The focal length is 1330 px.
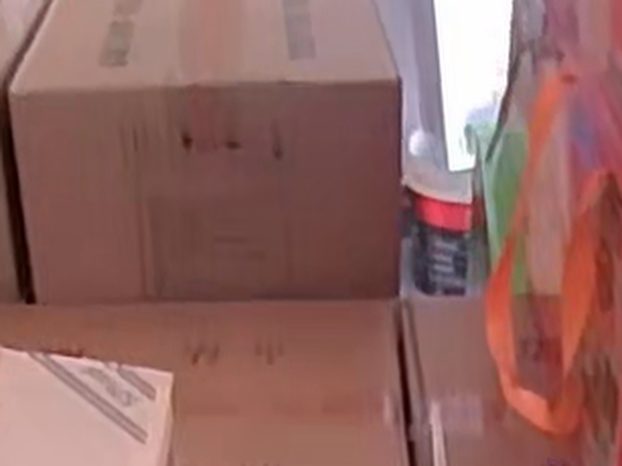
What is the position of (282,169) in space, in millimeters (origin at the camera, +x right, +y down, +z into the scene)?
(-24, -53, 1114)

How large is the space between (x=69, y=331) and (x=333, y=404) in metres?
0.251

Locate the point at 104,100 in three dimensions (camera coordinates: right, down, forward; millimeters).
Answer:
(-167, -107, 1077)

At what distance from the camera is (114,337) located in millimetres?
1077

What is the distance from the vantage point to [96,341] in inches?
42.29

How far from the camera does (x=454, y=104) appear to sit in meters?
2.415

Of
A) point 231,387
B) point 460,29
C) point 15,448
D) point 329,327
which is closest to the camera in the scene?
point 15,448

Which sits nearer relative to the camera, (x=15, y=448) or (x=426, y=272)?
(x=15, y=448)

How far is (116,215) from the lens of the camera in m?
1.113

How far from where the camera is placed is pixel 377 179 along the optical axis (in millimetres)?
1120

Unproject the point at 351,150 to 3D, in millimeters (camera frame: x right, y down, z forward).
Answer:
(33, -68, 1111)

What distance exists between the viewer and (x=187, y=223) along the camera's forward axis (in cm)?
111.7

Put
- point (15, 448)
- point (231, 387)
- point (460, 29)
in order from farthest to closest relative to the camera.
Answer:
point (460, 29)
point (231, 387)
point (15, 448)

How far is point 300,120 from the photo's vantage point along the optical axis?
1100mm

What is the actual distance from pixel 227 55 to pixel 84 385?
0.573m

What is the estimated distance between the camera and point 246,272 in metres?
1.135

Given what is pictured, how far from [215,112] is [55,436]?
1.757 feet

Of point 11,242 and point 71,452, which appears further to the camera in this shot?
point 11,242

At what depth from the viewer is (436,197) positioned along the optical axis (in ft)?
8.133

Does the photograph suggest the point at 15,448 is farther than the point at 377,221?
No

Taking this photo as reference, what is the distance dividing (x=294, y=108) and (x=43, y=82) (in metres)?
0.207

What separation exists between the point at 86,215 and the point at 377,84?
265mm

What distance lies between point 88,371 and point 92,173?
18.54 inches
